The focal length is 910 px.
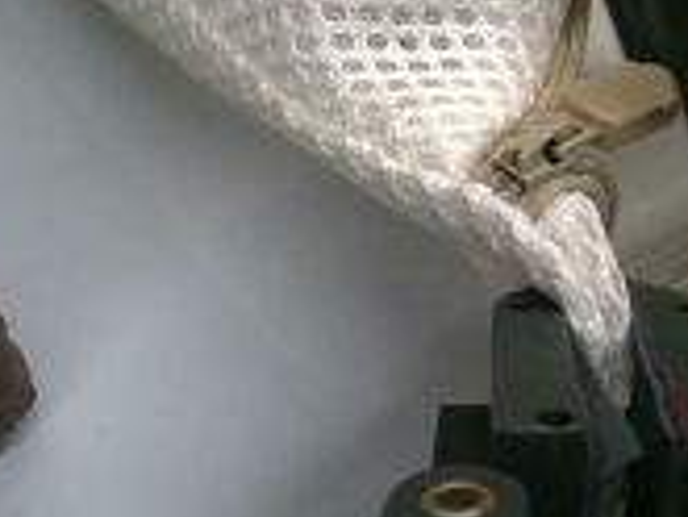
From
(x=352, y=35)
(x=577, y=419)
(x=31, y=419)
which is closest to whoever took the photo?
(x=577, y=419)

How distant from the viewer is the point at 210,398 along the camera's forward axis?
0.497 feet

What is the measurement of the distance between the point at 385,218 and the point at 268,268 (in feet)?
0.081

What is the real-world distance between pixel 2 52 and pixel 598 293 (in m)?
0.144

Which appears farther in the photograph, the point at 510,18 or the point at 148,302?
the point at 148,302

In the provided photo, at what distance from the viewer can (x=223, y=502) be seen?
0.463 feet

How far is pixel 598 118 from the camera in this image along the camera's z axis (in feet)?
0.325

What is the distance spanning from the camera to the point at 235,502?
0.141m

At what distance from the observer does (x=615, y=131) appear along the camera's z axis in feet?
0.325

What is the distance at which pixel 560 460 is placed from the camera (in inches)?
2.85

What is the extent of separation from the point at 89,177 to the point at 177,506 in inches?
2.61

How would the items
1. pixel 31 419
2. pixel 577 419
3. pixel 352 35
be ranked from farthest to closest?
pixel 31 419, pixel 352 35, pixel 577 419

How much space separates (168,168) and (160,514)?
0.067 meters

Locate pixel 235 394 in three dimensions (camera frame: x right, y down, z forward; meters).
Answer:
(-0.017, 0.022, 0.152)

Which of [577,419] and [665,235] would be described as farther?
[665,235]

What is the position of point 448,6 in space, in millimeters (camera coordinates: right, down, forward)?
(12, -28, 104)

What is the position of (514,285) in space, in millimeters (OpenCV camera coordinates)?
(19, 3, 100)

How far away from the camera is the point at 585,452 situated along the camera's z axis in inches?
2.84

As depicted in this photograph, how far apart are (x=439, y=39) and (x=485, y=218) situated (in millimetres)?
23

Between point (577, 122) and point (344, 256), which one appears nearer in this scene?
point (577, 122)

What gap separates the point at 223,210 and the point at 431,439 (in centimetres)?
5.8

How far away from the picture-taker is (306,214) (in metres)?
0.174

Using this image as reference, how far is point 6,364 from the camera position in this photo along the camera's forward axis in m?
0.132
